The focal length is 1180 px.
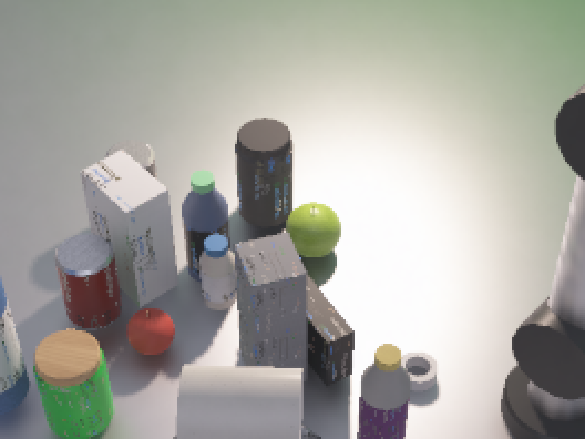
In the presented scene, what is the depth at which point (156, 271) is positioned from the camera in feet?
5.078

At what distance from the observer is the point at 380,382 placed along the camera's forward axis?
1.312 m

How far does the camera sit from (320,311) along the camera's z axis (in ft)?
4.755

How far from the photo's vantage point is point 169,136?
181.7 cm

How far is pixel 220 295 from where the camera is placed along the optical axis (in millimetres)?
1544

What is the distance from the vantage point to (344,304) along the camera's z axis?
157.0 centimetres

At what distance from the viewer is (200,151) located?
1.791 meters
